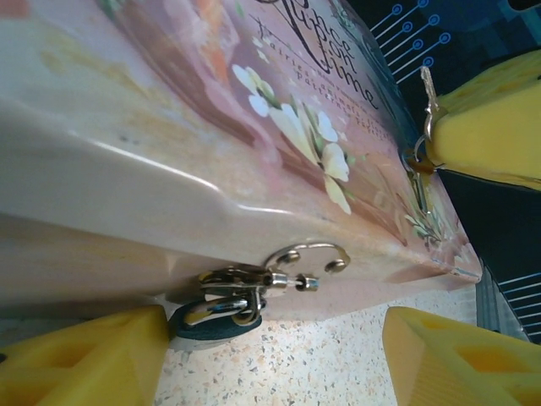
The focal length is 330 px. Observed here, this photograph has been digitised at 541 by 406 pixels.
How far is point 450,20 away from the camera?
21.80 inches

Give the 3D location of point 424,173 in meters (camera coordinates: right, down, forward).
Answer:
(0.067, -0.012, 0.142)

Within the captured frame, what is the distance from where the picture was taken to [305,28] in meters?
0.111

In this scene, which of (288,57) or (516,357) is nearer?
(516,357)

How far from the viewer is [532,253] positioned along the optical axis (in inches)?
22.91

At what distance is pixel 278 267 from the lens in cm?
7.5

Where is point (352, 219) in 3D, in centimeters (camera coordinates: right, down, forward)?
(1.8, 0.4, 7.3)

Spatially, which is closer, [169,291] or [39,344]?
[39,344]

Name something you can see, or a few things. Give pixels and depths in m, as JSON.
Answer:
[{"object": "padlock", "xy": [215, 311], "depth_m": 0.084}]

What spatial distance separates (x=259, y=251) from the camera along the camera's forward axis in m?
0.066

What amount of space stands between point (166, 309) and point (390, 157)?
0.090 meters

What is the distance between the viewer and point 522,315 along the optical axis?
61.4 centimetres

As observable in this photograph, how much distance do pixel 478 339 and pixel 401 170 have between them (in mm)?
65

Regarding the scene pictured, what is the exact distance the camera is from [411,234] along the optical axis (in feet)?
0.314

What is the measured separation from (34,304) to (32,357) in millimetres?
24

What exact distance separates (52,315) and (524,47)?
26.91 inches

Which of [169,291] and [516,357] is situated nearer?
[516,357]

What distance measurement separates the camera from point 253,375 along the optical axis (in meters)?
0.138
